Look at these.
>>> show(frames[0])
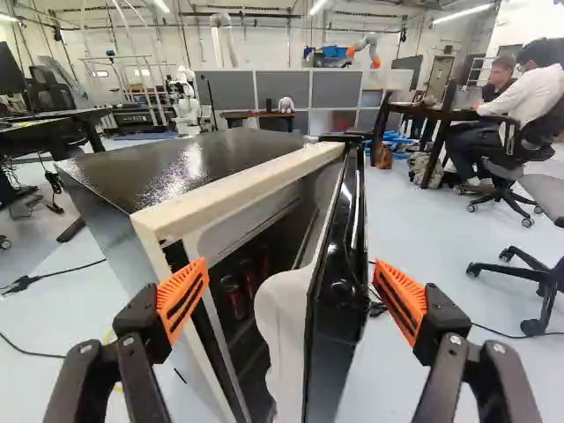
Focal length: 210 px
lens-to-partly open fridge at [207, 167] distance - 0.33 m
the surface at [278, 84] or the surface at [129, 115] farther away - the surface at [129, 115]
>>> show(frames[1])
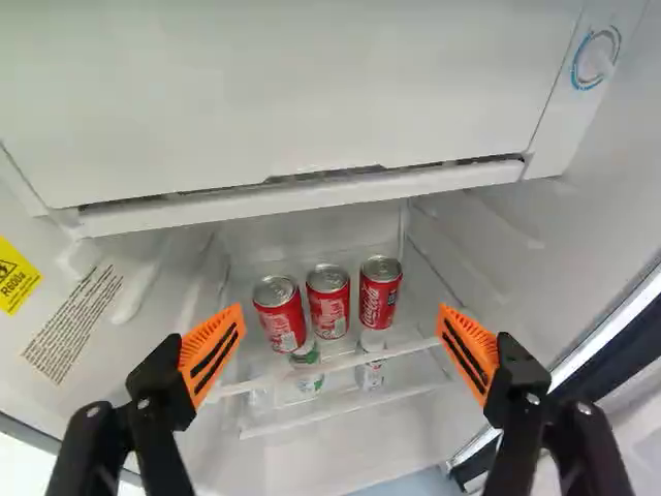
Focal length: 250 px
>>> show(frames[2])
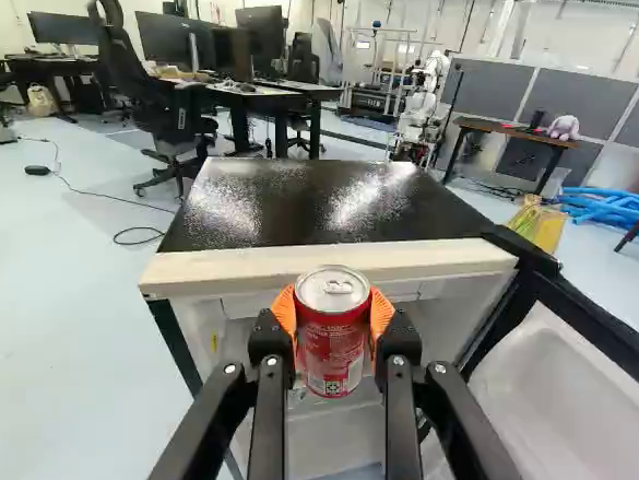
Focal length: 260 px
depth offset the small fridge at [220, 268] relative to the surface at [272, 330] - 0.15 m
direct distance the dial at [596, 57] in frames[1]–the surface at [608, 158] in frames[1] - 0.07 m
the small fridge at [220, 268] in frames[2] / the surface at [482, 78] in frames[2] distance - 3.35 m
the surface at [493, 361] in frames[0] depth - 0.09 m
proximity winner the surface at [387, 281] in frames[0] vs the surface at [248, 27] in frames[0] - the surface at [387, 281] in frames[0]
